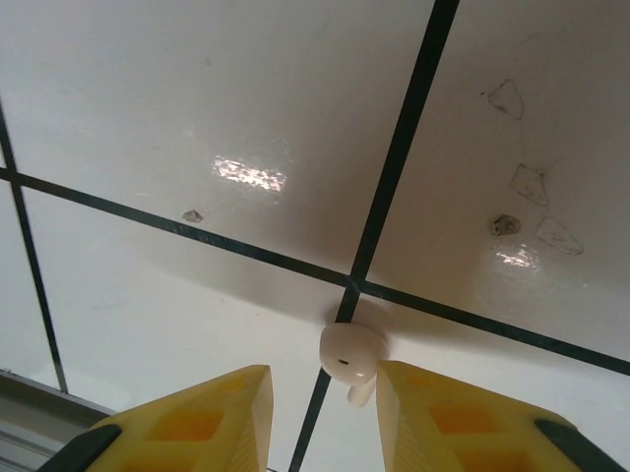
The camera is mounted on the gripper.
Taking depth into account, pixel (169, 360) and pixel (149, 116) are 0.08 meters apart.
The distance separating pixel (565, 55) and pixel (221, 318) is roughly 0.10 meters.
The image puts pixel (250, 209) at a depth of 0.09 meters.
